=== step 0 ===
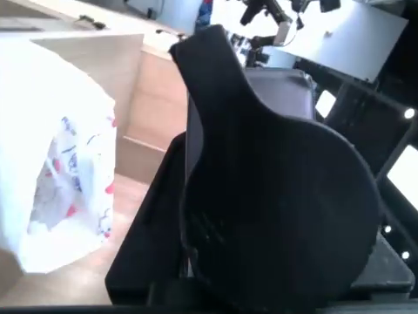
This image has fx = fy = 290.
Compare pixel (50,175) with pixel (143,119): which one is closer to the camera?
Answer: pixel (50,175)
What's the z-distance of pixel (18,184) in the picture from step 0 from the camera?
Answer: ~0.34 metres
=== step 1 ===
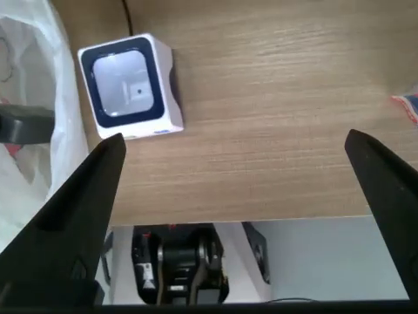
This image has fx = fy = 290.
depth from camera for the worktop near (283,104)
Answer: ~0.35 metres
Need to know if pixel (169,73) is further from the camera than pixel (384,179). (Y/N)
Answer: Y
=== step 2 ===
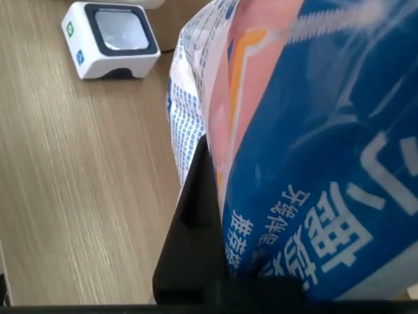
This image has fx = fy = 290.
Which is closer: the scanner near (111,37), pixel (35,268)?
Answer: pixel (35,268)
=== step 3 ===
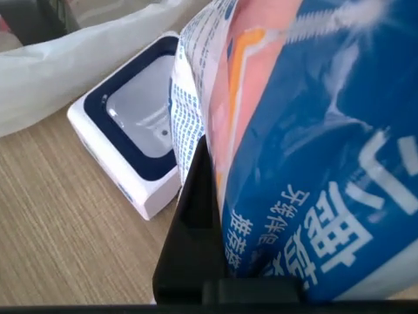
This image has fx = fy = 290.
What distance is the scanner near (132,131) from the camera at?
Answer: ~0.20 metres
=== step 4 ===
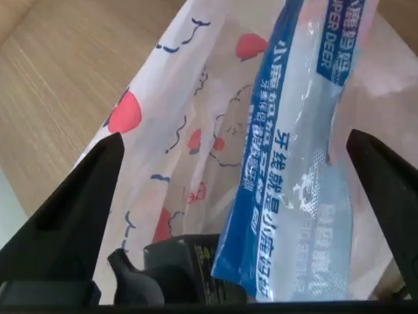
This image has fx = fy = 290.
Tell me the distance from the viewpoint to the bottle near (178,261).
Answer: ~0.17 metres
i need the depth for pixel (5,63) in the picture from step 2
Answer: ~0.36 metres
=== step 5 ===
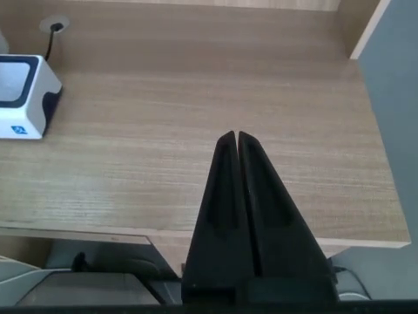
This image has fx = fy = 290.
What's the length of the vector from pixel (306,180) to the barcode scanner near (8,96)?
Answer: ~0.43 metres
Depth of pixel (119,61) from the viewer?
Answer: ~0.51 metres
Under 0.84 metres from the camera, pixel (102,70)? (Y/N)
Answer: Y
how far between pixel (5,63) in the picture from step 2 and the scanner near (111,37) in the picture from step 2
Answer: ~0.14 metres
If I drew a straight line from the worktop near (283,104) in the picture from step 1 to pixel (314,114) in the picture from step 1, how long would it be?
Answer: ~0.04 metres
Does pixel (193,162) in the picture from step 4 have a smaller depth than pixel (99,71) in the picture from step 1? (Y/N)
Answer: Y
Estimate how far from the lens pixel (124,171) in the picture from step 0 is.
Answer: ~0.93 metres
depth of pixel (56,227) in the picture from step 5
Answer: ~0.35 metres
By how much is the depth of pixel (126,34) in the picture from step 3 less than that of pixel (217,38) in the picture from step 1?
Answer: 0.13 metres
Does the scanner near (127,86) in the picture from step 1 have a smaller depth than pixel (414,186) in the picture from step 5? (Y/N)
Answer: Y
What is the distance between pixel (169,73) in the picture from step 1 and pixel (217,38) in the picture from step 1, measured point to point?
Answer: ~0.08 metres
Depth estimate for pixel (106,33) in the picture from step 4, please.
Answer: ~0.39 metres
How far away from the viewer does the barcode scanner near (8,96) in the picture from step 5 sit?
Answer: ~0.39 metres
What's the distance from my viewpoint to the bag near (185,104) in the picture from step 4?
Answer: ~0.22 metres
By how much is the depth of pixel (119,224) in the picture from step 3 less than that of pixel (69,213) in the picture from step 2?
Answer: 0.13 metres
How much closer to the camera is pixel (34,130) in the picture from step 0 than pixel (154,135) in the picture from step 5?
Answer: 0.10 metres
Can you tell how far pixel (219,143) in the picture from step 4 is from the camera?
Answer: ~0.27 metres
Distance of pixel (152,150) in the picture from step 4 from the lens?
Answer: ~0.21 metres
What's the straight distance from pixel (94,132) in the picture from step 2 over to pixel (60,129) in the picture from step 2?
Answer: ~0.04 metres
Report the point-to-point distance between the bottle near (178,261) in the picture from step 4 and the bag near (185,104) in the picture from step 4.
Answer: ~0.11 metres
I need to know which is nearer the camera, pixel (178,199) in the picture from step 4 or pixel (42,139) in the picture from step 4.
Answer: pixel (178,199) in the picture from step 4
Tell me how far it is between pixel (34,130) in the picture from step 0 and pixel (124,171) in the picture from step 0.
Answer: ~0.61 metres
